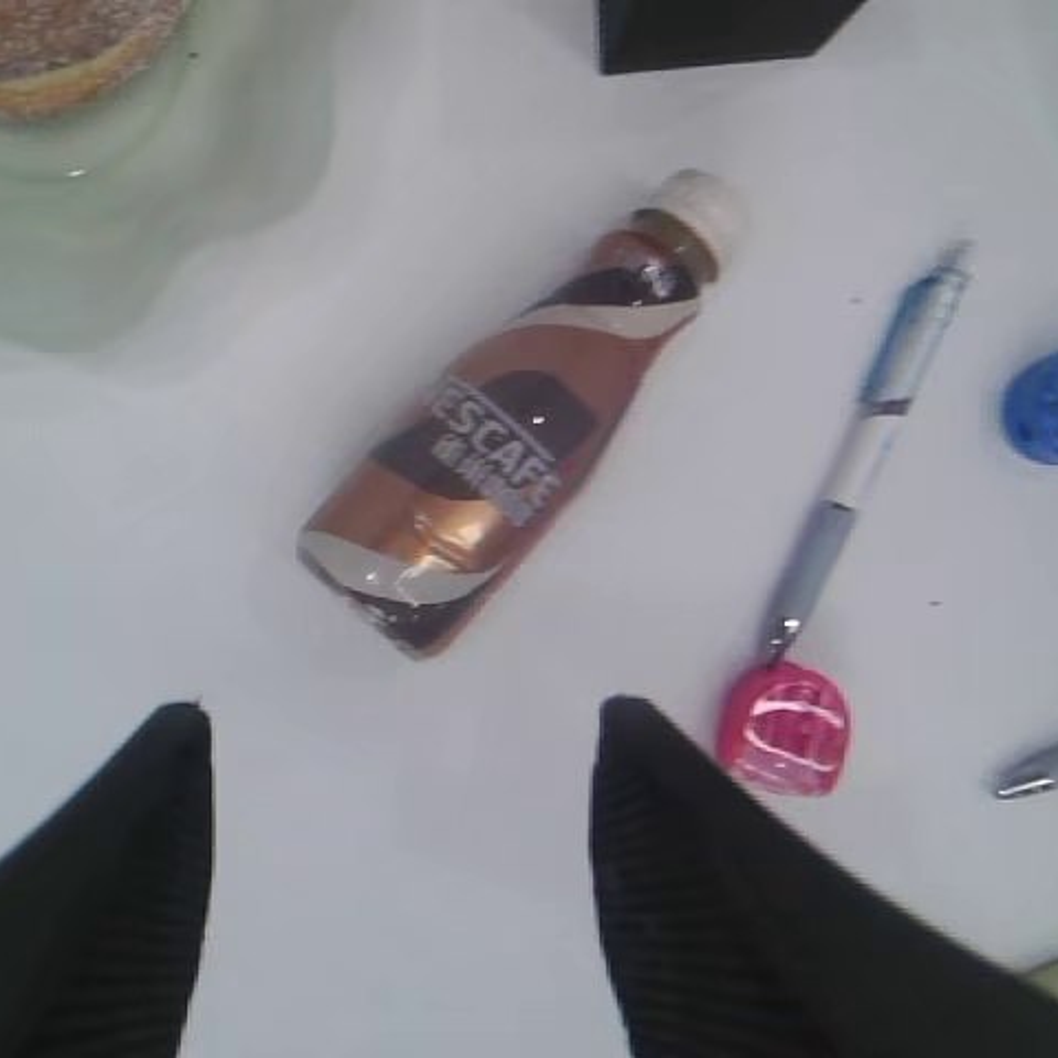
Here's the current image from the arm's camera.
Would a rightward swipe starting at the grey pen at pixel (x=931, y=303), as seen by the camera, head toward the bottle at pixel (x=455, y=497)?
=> no
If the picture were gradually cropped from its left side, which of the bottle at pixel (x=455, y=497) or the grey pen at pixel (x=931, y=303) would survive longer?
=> the grey pen
